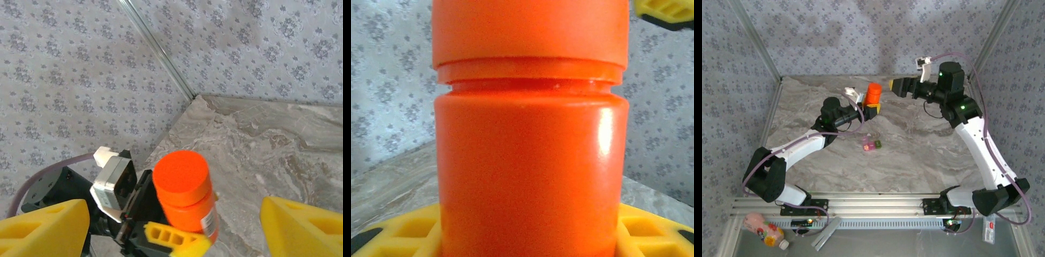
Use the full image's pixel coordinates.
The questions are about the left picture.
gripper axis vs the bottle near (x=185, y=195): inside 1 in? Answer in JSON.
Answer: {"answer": false}
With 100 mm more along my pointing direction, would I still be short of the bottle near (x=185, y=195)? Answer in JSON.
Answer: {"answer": false}
